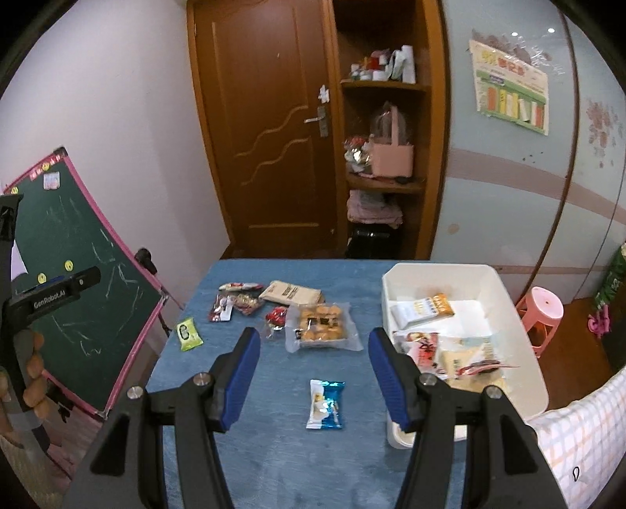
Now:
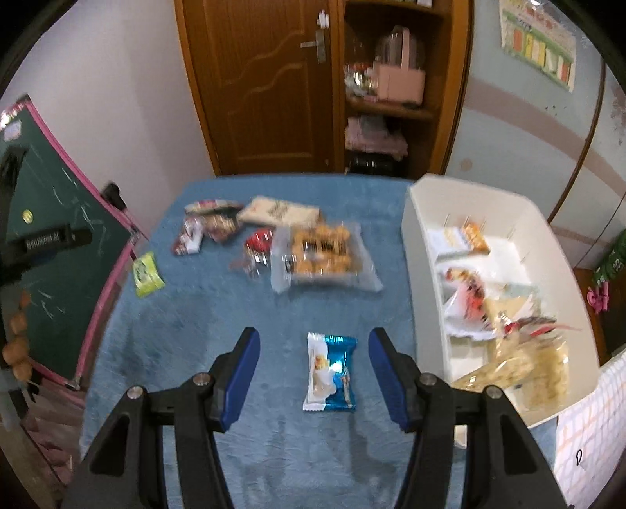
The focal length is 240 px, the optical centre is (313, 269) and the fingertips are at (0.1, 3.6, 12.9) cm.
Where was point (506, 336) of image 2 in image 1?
[458, 377]
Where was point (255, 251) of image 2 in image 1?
[273, 323]
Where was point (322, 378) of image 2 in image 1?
[319, 407]
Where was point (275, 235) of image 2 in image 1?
[287, 311]
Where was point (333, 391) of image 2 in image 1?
[327, 415]
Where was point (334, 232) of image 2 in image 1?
[329, 311]
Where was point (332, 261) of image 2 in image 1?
[328, 331]
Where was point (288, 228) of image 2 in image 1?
[297, 306]
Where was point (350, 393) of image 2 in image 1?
[339, 417]
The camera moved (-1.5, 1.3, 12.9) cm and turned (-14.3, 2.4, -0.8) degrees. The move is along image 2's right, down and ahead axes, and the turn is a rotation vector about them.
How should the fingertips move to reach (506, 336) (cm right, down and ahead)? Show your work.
Match in image 1: (458, 377)
Lens distortion: too large to triangulate
Estimated depth: about 20.2 cm
Right of the camera: about 22.4 cm
Down from the camera: about 7.7 cm
Offset = (right, down, depth) - fingertips = (22.4, 7.7, 20.2) - (0.1, 3.6, 12.9) = (22.3, 4.1, 7.3) cm
Between the fingers? no
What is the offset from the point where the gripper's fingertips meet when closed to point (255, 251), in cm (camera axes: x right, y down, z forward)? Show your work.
Match in image 1: (273, 323)
Lens distortion: too large to triangulate
Estimated depth: about 30.2 cm
Right of the camera: about -7.5 cm
Down from the camera: about -2.3 cm
Offset = (right, down, depth) - fingertips = (-7.5, -2.3, 30.2) - (0.1, 3.6, 12.9) = (-7.6, -5.9, 17.3) cm
Between the fingers? no
